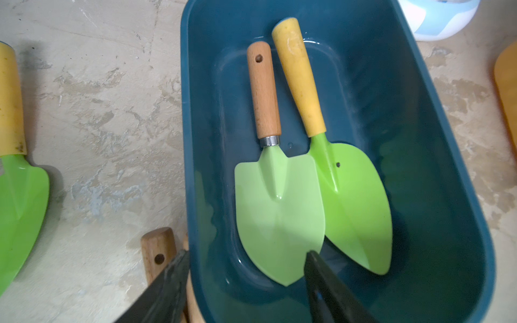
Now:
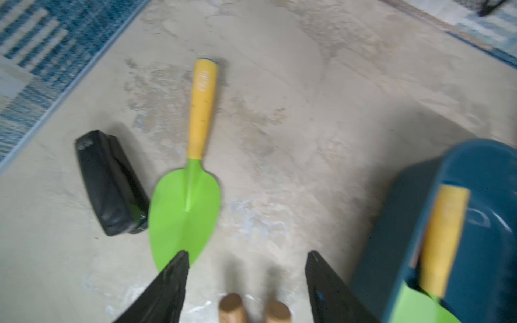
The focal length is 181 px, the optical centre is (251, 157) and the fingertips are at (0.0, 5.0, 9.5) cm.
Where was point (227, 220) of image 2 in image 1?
[70, 209]
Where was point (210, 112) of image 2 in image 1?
[10, 98]
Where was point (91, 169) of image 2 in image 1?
out of view
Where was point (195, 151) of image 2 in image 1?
[5, 146]
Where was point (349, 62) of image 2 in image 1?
out of view
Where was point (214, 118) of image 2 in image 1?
[36, 105]
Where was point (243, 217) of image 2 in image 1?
[89, 198]
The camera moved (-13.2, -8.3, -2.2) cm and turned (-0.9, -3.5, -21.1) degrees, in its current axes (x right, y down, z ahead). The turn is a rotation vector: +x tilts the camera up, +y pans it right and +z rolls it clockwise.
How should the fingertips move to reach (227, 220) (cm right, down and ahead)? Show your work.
Match in image 1: (70, 209)
Lens distortion: small
Corrected for the turn = (70, 209) rotated by (0.9, 3.5, 21.1) degrees = (85, 141)
Parallax in x = 85 − 227 = -142 px
Pixels from centre = 85 − 251 = -166 px
Depth = (focal length × move right − pixels from centre × move ahead) ÷ parallax = (181 × (-13.2) − (-166) × (-2.2)) ÷ (-142) = (-2389.2 − 365.2) ÷ (-142) = -2754.4 ÷ (-142) = 19.4 cm
Right of the camera ≈ -2.6 cm
Down from the camera ≈ 6.4 cm
Offset = (right, down, depth) − fingertips = (-2.6, 6.4, 19.4) − (0.0, 5.0, 9.5) = (-2.6, 1.4, 9.9) cm
Between the fingers? no
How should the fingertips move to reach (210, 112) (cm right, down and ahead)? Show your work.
Match in image 1: (10, 98)
Lens distortion: small
Corrected for the turn = (10, 98) rotated by (0.9, 3.5, 21.1) degrees = (71, 23)
Parallax in x = 71 − 210 = -139 px
Pixels from centre = 71 − 251 = -180 px
Depth = (focal length × move right − pixels from centre × move ahead) ÷ parallax = (181 × (-13.2) − (-180) × (-2.2)) ÷ (-139) = (-2389.2 − 396) ÷ (-139) = -2785.2 ÷ (-139) = 20.0 cm
Right of the camera ≈ -4.6 cm
Down from the camera ≈ -4.6 cm
Offset = (right, down, depth) − fingertips = (-4.6, -4.6, 20.0) − (0.0, 5.0, 9.5) = (-4.6, -9.6, 10.5) cm
Between the fingers? no
